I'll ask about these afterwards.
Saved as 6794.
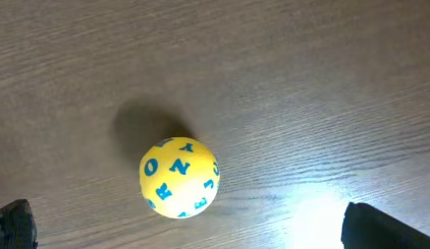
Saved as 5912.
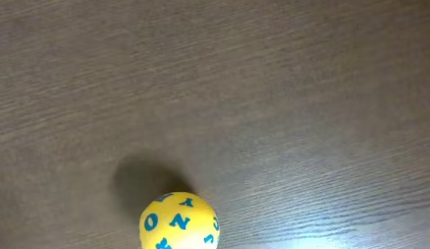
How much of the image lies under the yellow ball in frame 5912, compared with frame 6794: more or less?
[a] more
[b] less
[b]
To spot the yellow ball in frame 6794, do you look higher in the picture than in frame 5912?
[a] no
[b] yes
[b]
